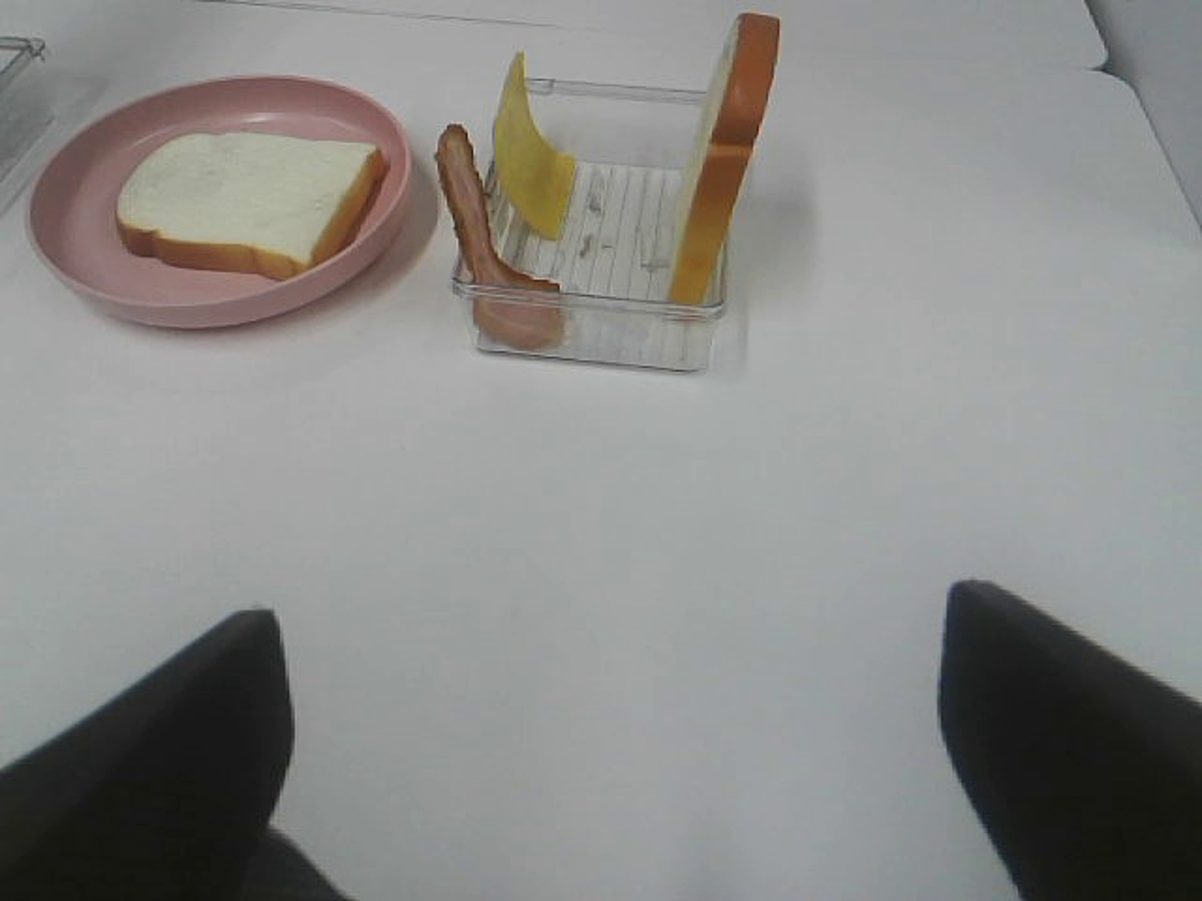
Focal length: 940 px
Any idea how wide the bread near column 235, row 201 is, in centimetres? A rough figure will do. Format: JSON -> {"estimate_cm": 13}
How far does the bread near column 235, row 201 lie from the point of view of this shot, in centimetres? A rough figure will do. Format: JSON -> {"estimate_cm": 51}
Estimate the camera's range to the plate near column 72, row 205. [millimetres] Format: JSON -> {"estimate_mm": 532}
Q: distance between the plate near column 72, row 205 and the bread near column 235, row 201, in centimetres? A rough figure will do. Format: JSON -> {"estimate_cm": 10}
